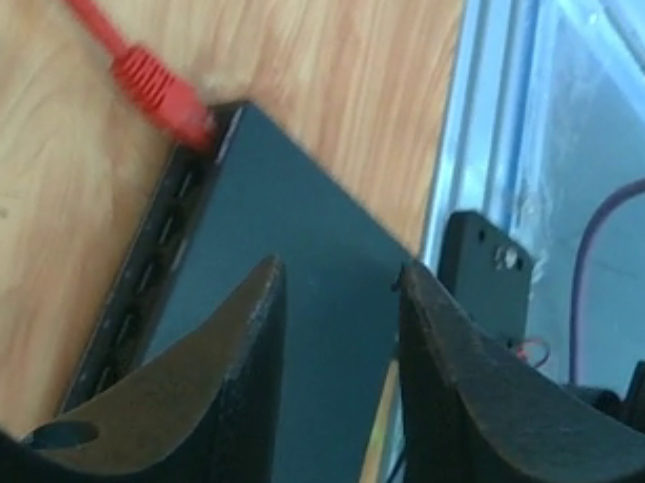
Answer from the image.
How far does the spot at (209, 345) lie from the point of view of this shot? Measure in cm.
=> ~10.5 centimeters
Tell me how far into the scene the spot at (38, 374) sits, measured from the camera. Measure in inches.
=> ~8.2 inches
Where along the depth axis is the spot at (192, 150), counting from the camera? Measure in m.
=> ~0.232 meters
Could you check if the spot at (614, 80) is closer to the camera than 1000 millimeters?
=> yes
